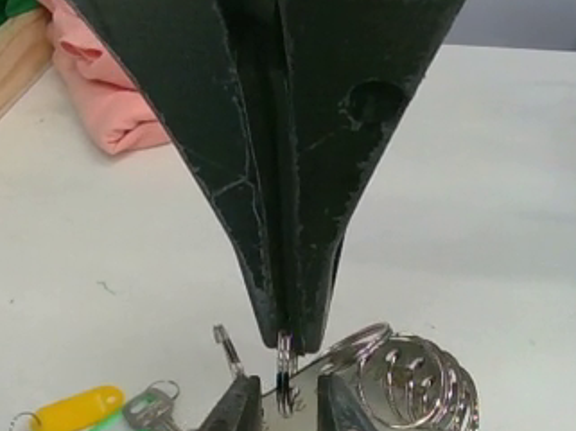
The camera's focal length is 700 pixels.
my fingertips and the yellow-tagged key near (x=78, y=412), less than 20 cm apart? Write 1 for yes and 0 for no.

0

